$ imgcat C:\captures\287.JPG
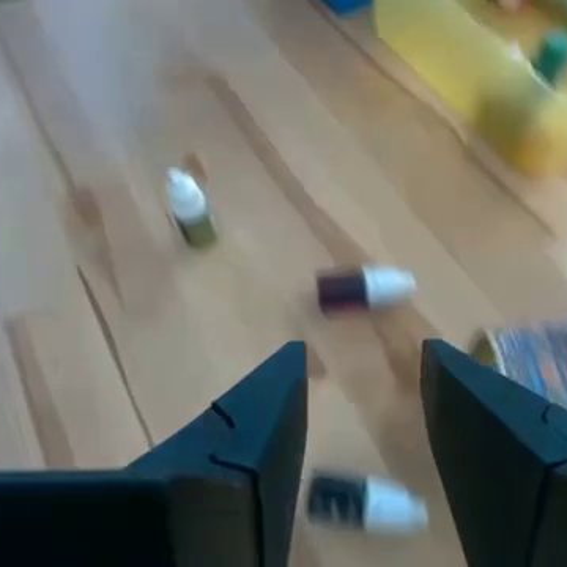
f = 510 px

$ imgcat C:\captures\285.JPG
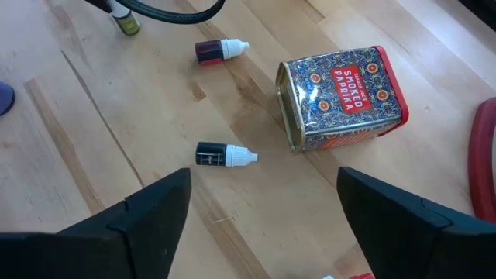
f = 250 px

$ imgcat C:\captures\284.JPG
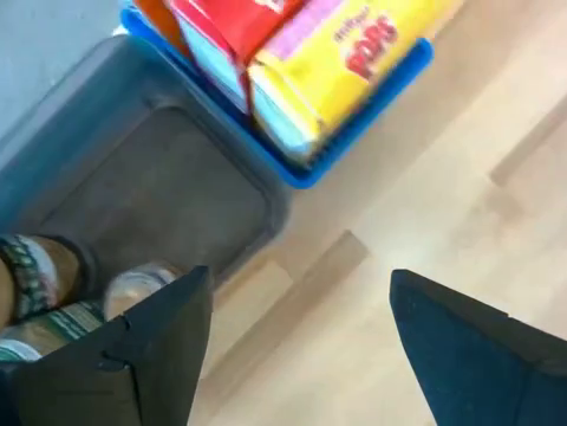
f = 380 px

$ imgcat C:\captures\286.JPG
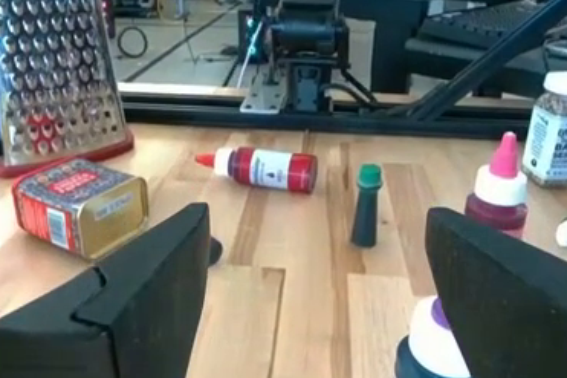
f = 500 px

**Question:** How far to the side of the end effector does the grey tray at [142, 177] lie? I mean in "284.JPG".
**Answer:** 10cm left.

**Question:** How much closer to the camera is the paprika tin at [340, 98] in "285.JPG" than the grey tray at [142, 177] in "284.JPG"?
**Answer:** 9cm.

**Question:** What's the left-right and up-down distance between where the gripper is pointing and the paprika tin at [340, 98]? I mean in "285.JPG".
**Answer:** 6cm right; 2cm up.

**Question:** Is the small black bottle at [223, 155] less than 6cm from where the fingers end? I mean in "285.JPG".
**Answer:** No.

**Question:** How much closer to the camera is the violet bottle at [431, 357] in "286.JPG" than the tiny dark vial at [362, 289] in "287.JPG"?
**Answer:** 8cm.

